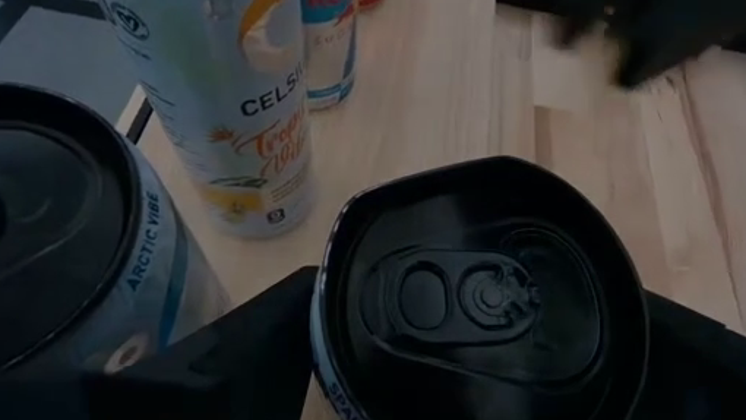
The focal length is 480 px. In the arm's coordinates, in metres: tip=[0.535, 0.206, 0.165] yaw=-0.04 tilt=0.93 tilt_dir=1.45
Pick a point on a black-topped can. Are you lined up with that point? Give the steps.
Black-topped can: pixel (479, 303)
Where the gripper would land if lowered vertically: (464, 295)
Gap right in the image ≈ -0.002 m
Gap up in the image ≈ -0.011 m
Image right, in the arm's axes = (cos(yaw), sin(yaw)) = (cos(-0.04), sin(-0.04)) = (0.999, -0.040)
Image up, in the arm's axes = (-sin(yaw), cos(yaw)) = (0.040, 0.999)
Move = gap right × image right + gap up × image up = -0.002 × (0.999, -0.040) + (-0.011) × (0.040, 0.999) = (-0.002, -0.011) m
Target = tip + move = (0.535, 0.206) + (-0.002, -0.011) = (0.533, 0.195) m
Length of the move = √((-0.002)² + (-0.011)²) = 0.011 m
Lined up (within 0.02 m)? 0.011 < 0.02, so yes
